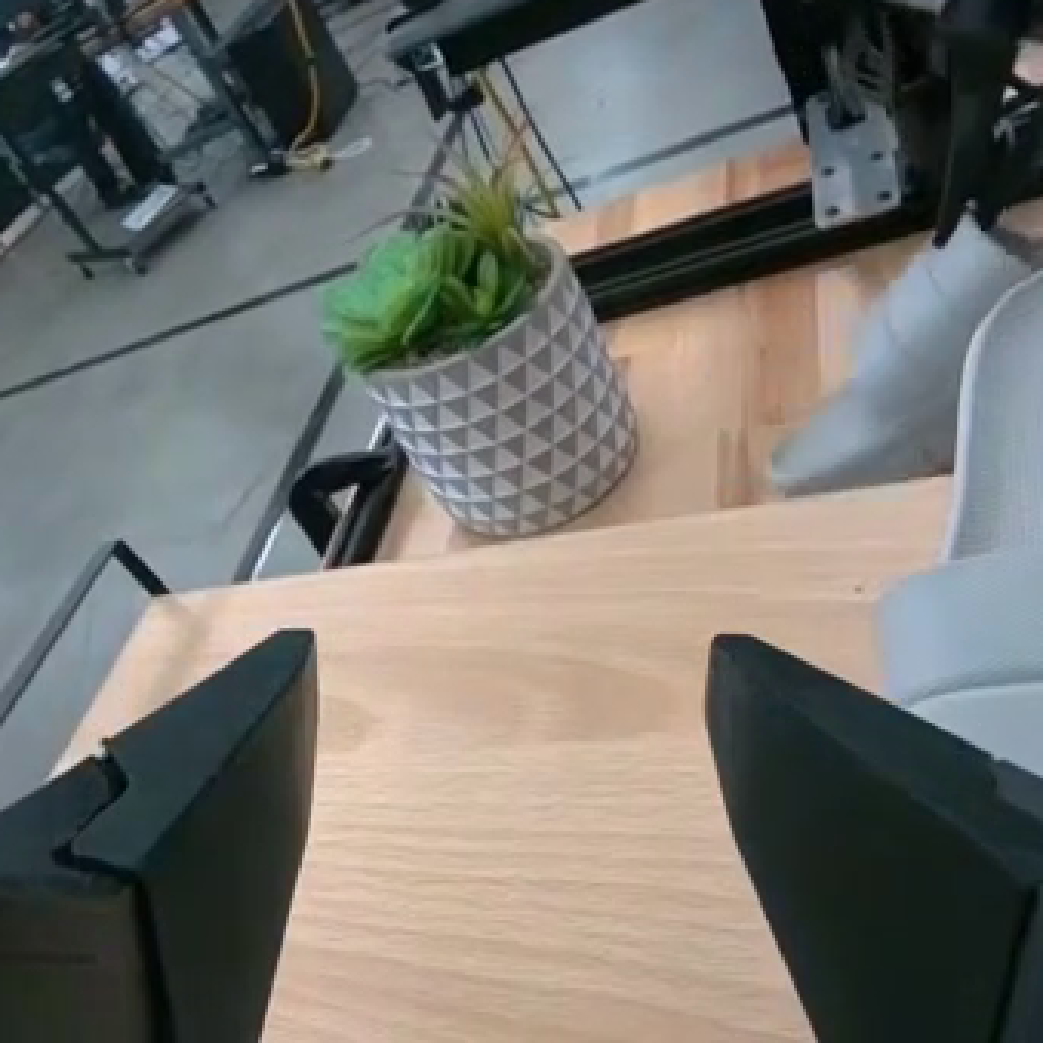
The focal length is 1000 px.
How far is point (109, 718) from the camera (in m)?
0.406
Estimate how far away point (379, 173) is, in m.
3.638
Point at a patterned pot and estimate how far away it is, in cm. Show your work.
Position in the image: (509, 413)
Edge pixels: (417, 468), (604, 349)
Size in the image = √((604 - 417)² + (468 - 349)²) = 222 px
Physical size ≈ 12.0 cm
Depth = focal length × physical size / size in the image = 1000 × 12.0 / 222 = 54.1 cm
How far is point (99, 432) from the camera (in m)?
3.191
